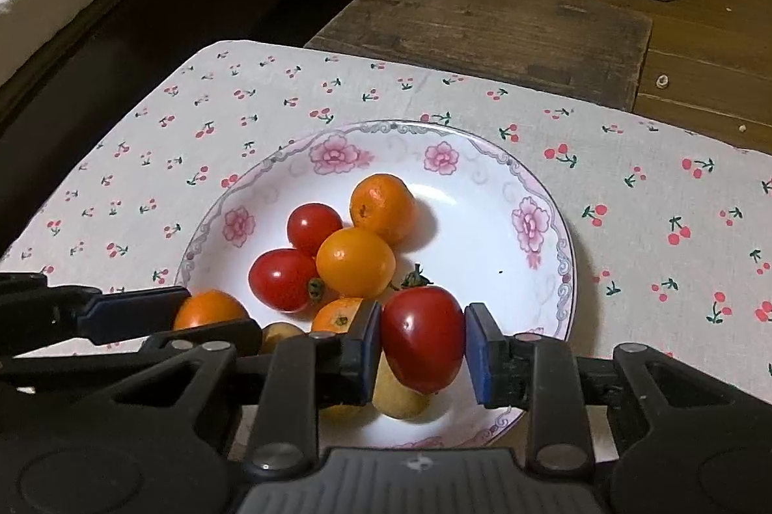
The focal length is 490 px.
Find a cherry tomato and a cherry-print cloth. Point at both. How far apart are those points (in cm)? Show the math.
Cherry tomato: pixel (282, 278), depth ≈ 21.6 cm
Cherry-print cloth: pixel (766, 272), depth ≈ 20.6 cm
Difference across the image ≈ 24.6 cm
Depth difference = 21.6 − 20.6 = 1.0 cm
Straight-line distance = √(difference across the image² + depth difference²) = √(24.6² + 1.0²) = 24.6 cm
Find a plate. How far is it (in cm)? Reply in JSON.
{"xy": [491, 237], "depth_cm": 23.8}
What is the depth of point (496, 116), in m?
0.293
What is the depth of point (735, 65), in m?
0.705
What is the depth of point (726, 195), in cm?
23.6
